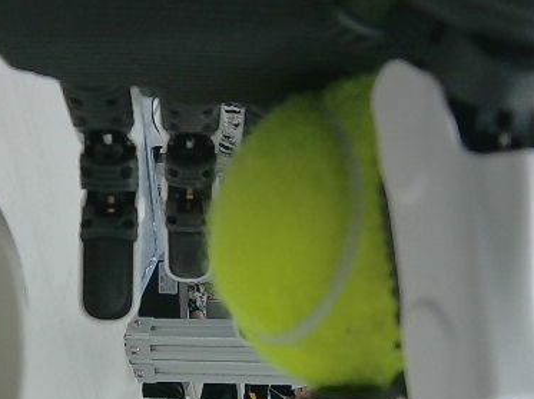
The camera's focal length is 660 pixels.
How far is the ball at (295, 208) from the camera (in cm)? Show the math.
Physical size ≈ 4.3 cm
Edges: (285, 102), (313, 387)
Apparent size = √((313 − 285)² + (387 − 102)²) = 286 px
Distance = focal length × physical size / apparent size = 660 × 4.3 / 286 = 9.9 cm
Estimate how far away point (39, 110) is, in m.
0.440
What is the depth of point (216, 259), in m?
0.106
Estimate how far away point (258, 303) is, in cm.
10.1
